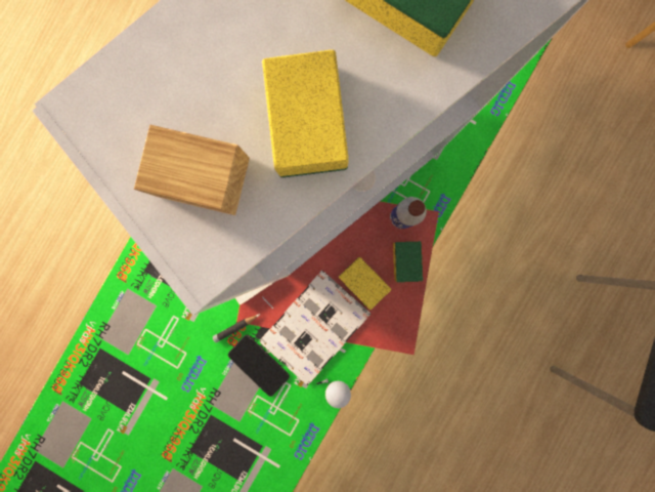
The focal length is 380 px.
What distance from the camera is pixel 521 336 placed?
1526 mm

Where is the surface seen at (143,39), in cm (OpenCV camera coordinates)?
(-15.2, -17.1, 31.4)

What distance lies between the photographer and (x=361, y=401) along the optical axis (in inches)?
60.58

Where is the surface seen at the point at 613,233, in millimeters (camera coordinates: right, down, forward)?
(1153, -52, 1525)

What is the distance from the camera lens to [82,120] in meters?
0.313

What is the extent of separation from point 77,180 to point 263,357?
1274mm

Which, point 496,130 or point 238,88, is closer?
point 238,88

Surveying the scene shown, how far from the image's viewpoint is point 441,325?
1537 millimetres

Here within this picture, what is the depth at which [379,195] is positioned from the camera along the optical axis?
87.3cm

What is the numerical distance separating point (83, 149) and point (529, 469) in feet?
6.059

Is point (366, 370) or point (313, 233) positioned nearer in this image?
point (313, 233)

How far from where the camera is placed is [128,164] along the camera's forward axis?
12.26 inches

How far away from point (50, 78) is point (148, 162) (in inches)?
71.61

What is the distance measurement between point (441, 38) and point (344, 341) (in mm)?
697

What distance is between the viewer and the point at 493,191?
5.063 feet

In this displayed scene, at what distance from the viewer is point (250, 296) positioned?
85.6cm
